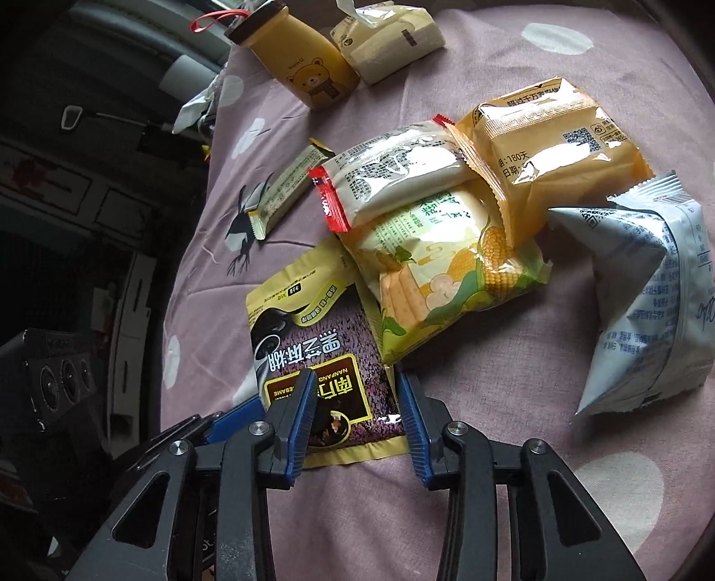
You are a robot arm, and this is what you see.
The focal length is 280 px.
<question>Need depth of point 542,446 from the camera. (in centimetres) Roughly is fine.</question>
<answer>6 cm</answer>
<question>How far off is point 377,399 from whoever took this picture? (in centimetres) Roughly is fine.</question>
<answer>12 cm</answer>
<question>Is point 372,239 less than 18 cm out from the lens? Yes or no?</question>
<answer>Yes</answer>
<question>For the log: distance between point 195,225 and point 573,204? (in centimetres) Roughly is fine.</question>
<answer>197 cm</answer>
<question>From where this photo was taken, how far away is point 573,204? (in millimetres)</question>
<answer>77 mm</answer>
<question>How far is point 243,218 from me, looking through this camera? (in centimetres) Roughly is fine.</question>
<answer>25 cm</answer>
